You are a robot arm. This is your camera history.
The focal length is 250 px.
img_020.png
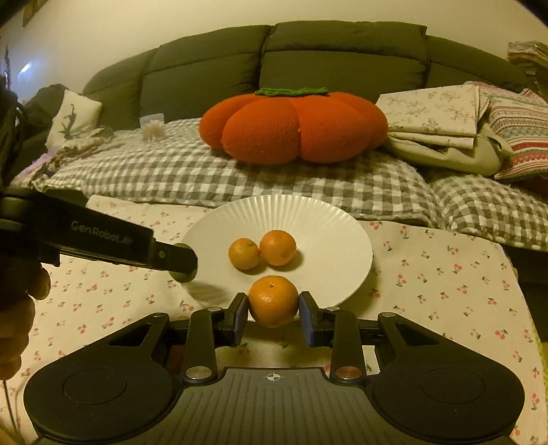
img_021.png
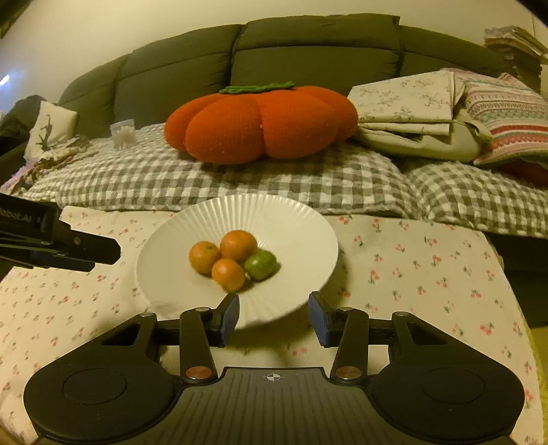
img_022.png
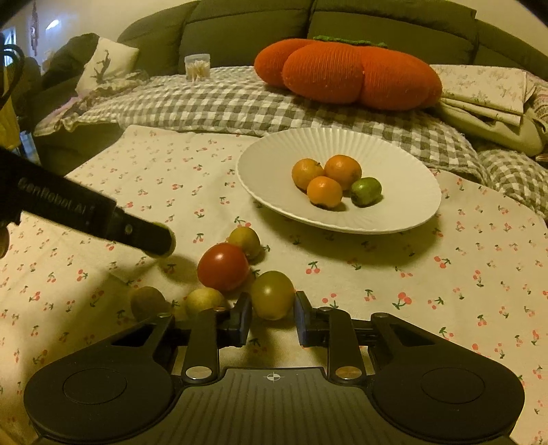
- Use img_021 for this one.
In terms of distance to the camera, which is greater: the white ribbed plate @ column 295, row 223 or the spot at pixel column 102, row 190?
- the spot at pixel column 102, row 190
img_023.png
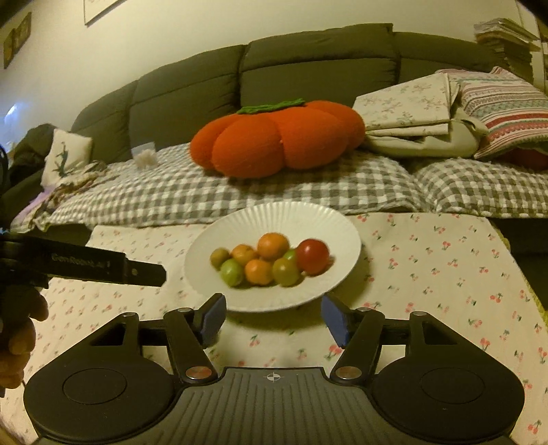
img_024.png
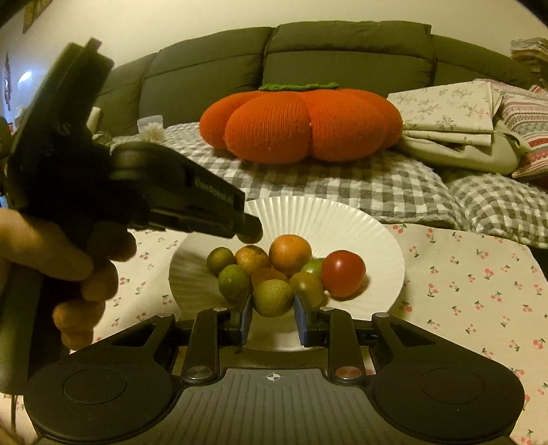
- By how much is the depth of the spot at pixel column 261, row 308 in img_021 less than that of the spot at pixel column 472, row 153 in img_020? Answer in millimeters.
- 169 mm
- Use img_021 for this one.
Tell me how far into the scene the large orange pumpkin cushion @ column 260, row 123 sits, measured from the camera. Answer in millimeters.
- 345 mm
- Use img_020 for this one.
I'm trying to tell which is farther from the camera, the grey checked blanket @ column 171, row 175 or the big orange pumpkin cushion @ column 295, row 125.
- the grey checked blanket
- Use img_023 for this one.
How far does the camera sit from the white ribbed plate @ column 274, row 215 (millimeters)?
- 383 mm
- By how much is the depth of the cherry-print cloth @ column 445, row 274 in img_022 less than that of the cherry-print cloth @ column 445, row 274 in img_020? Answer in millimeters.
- 76 mm
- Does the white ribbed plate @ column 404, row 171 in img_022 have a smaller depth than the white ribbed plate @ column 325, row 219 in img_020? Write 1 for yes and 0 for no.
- 1
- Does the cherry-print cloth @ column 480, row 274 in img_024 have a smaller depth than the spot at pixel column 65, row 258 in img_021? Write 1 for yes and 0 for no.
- 0
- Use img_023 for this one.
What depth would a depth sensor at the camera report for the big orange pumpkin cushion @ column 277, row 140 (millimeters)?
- 395 mm
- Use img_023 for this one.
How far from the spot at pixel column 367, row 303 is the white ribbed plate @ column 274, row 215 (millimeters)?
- 193 mm
